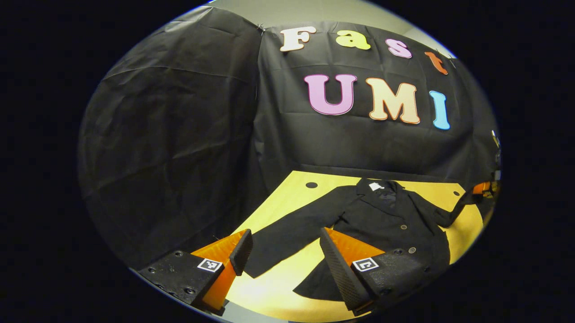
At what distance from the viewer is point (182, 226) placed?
377 mm

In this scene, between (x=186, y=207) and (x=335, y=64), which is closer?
(x=186, y=207)

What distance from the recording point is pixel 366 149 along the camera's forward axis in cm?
71.8

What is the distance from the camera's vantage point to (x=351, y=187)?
51.8 cm

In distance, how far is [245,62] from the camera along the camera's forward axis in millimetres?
613

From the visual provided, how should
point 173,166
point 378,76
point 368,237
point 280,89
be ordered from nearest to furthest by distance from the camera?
point 368,237
point 173,166
point 378,76
point 280,89

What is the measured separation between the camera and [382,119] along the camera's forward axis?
0.62 m

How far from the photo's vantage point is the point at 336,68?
610 millimetres

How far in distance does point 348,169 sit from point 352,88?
1.779ft

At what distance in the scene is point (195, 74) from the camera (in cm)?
35.7

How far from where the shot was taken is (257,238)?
0.30 metres

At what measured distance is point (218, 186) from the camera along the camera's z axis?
1.958ft

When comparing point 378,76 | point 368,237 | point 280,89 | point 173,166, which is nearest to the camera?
point 368,237

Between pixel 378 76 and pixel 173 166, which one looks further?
pixel 378 76

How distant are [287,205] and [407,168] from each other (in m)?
0.75

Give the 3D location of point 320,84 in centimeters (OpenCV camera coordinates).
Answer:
(19.2, -51.8, 68.7)

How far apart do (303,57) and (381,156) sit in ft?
2.73

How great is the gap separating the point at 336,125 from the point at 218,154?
63.8 centimetres

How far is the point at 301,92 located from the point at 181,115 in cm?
66.2

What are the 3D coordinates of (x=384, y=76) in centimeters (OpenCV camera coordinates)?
(54.5, -55.6, 51.0)

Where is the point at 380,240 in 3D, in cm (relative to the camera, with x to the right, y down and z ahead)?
(22.7, 21.5, 24.1)

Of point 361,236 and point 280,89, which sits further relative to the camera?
point 280,89

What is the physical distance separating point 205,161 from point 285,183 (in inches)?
13.85
